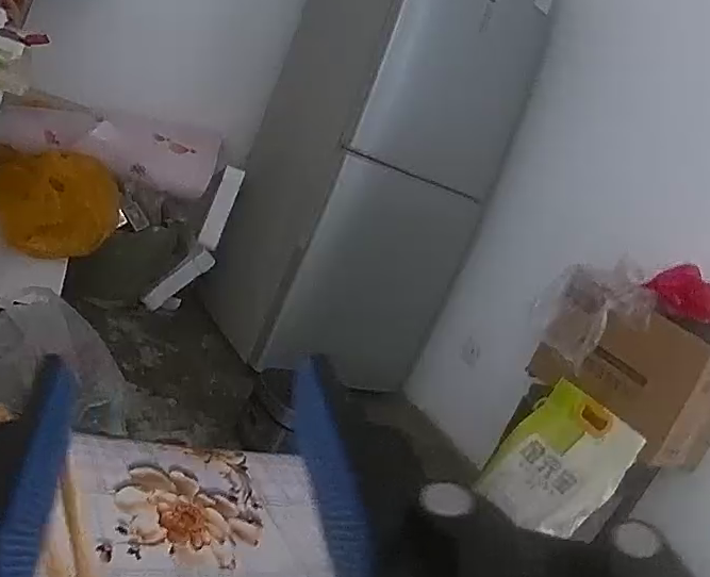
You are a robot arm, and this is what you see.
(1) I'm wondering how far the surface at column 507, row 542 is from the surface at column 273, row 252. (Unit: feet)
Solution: 6.4 ft
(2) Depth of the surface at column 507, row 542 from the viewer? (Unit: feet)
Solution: 0.3 ft
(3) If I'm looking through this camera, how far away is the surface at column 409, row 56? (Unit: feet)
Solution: 5.9 ft
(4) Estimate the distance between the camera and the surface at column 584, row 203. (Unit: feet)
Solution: 6.2 ft
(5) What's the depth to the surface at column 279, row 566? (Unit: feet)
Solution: 1.7 ft
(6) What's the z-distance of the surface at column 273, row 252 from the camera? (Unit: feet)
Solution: 6.6 ft
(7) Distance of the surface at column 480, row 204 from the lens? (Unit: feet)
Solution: 7.0 ft
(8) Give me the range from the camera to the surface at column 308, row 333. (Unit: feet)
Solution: 6.6 ft
